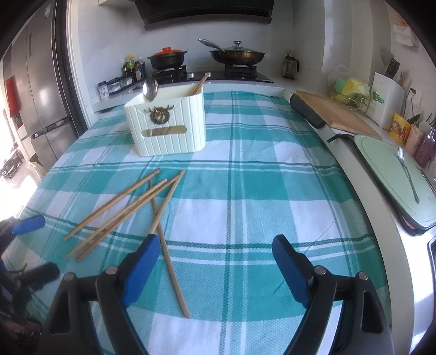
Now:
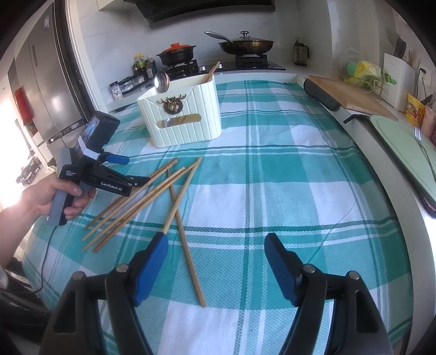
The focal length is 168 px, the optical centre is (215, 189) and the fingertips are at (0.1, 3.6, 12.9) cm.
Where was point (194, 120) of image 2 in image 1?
[179, 132]
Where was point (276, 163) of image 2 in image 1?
[258, 180]
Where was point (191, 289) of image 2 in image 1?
[174, 302]
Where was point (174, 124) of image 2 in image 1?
[159, 134]
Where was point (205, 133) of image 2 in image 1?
[189, 146]
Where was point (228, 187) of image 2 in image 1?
[210, 203]
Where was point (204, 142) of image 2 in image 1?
[188, 154]
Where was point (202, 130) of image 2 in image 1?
[186, 142]
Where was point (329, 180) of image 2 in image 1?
[309, 199]
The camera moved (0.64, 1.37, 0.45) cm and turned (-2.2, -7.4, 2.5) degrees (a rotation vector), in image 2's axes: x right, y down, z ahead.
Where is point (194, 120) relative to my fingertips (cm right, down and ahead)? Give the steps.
In image 1: (179, 132)
Lens distortion: small
Without the rotation = (179, 132) rotated by (2.2, 7.4, -2.5) degrees = (198, 127)
Disparity in y = 127 − 120 = 7 px, too small to triangulate
Estimated depth ≈ 31.2 cm
Right of the camera ≈ -4.2 cm
Down from the camera ≈ -13.6 cm
Offset = (right, down, depth) − fingertips = (-4.2, -13.6, 31.2) − (0.1, 3.6, 12.9) = (-4.3, -17.2, 18.3) cm
Between the fingers? no
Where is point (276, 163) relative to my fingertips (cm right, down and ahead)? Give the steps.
In image 1: (258, 180)
Lens distortion: small
Without the rotation = (258, 180) rotated by (2.2, 7.4, -2.5) degrees = (282, 171)
Disparity in y = 171 − 163 = 8 px, too small to triangulate
Estimated depth ≈ 27.0 cm
Right of the camera ≈ 10.5 cm
Down from the camera ≈ -4.4 cm
Offset = (right, down, depth) − fingertips = (10.5, -4.4, 27.0) − (0.1, 3.6, 12.9) = (10.4, -8.0, 14.1) cm
Between the fingers? no
